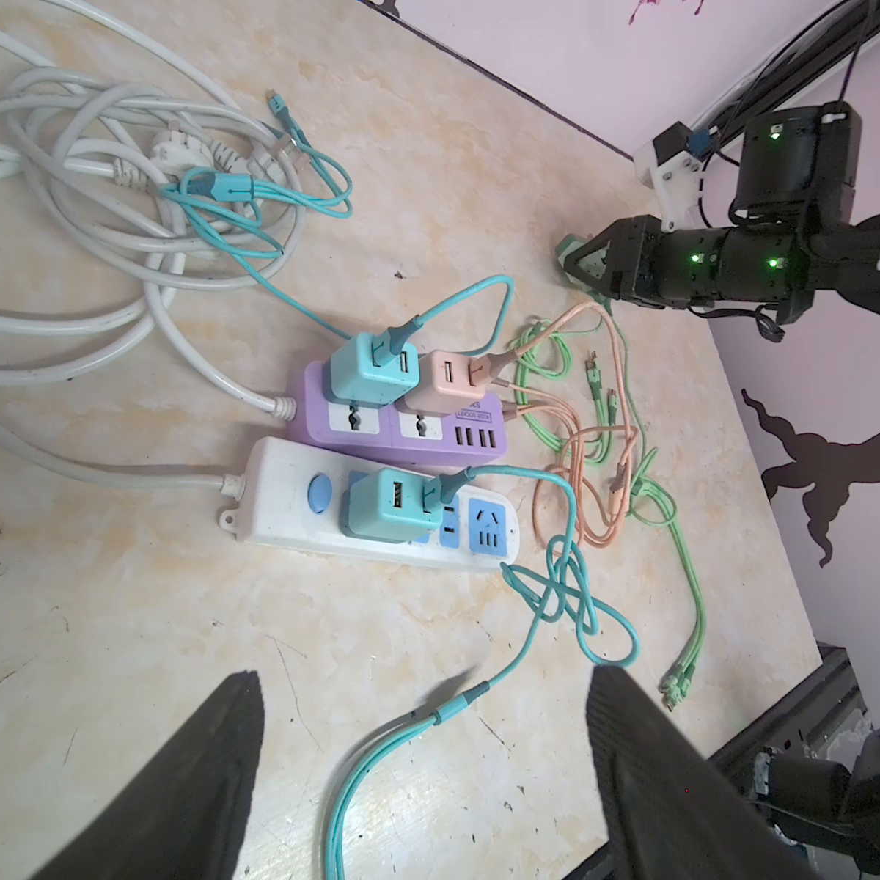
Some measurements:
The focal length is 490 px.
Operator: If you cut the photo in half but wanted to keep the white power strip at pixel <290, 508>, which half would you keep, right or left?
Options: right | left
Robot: left
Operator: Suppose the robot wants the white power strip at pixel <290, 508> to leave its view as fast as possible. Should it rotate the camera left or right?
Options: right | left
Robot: right
